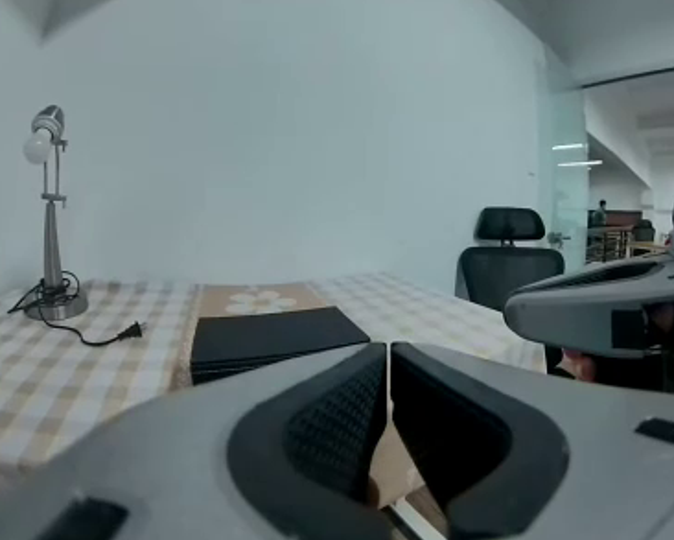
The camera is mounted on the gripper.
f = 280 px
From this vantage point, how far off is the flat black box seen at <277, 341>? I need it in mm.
334 mm
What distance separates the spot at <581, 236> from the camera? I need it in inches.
70.3 in
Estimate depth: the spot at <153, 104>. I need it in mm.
643 mm
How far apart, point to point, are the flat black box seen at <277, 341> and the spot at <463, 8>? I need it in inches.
67.7 in
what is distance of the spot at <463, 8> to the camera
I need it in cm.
95.0 cm
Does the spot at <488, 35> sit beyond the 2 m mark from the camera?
no
